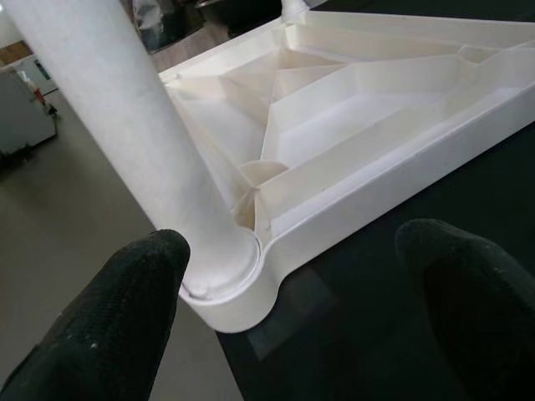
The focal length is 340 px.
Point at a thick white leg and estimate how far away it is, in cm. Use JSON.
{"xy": [86, 42], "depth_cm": 10.7}
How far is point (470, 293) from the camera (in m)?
0.069
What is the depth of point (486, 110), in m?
0.237
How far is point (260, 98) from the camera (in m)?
0.394
